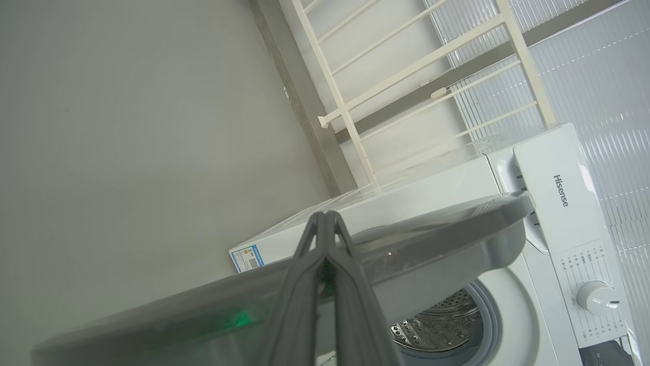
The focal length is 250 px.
Query: What is the distance between the camera and the point at column 430, row 142?
Result: 458 millimetres.
